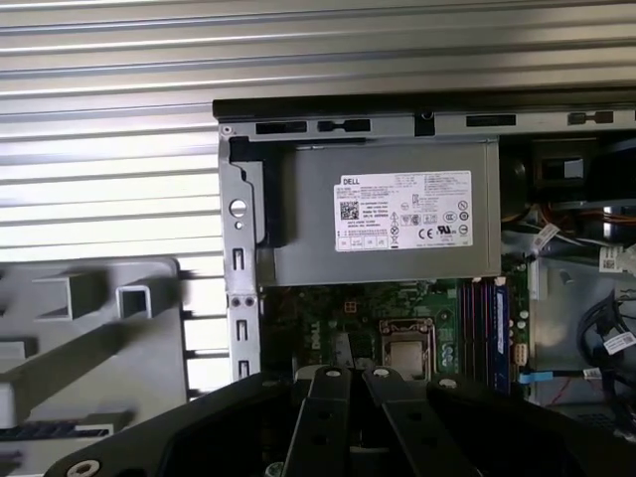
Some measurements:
Operator: is the motherboard @ x=328, y=322 more distant from the lens than the power supply @ x=387, y=213
Robot: Yes.
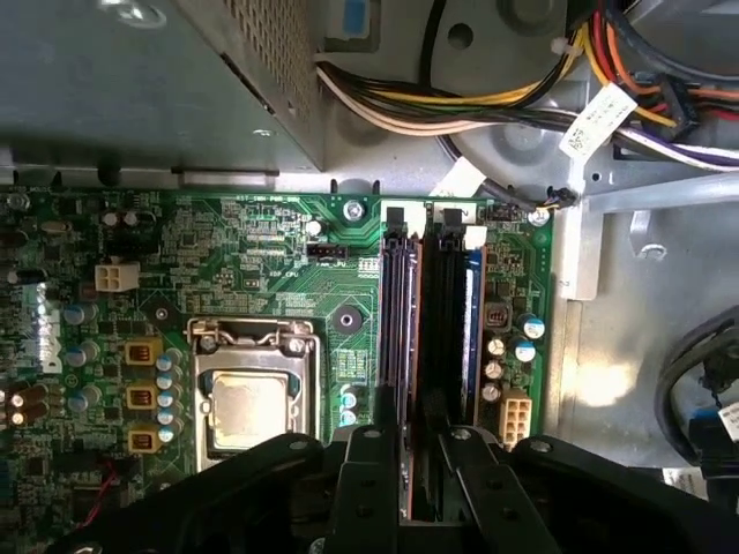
Operator: is the white latches @ x=418, y=217 more distant from the lens than pixel x=654, y=320
Robot: No.
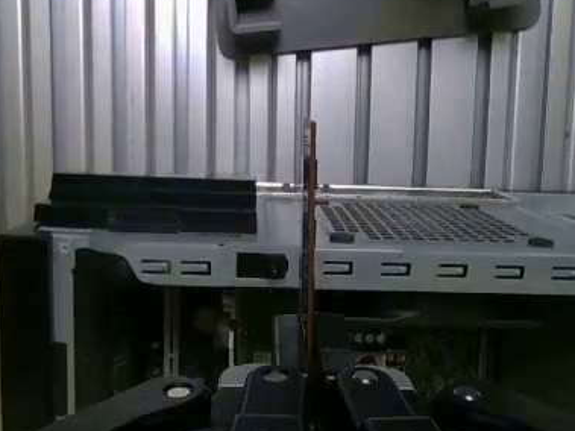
Operator: is pixel x=299, y=261 more distant from the lens than pixel x=102, y=128
Robot: No.
